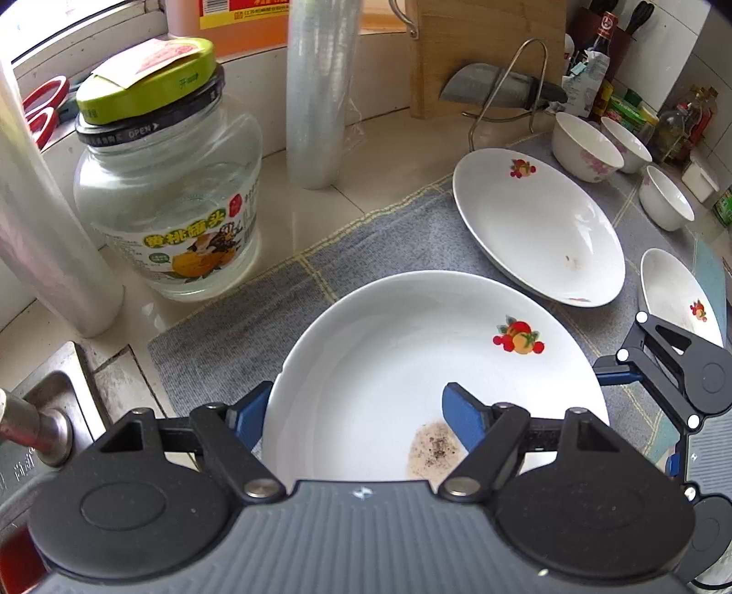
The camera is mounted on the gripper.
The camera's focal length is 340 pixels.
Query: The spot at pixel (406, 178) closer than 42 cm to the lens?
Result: Yep
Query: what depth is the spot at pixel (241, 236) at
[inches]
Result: 8 in
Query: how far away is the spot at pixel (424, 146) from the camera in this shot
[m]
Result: 0.33 m
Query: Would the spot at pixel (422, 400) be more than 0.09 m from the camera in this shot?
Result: Yep
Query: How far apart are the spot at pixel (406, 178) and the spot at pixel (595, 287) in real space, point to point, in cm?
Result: 20 cm
